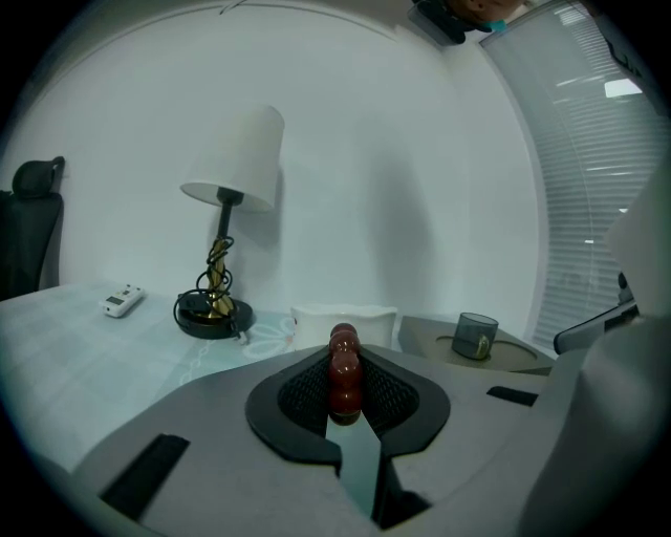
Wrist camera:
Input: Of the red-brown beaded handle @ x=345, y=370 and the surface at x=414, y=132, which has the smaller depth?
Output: The closer one is the red-brown beaded handle @ x=345, y=370.
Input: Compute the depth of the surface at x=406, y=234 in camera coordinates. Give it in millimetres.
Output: Estimated at 426mm.
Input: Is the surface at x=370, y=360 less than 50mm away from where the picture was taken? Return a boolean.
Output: False
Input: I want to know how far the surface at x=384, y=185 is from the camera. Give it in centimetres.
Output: Looks like 38.9cm.
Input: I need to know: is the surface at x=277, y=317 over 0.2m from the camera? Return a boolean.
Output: True
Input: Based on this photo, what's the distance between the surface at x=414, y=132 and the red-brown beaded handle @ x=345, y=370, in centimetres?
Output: approx 66.0cm
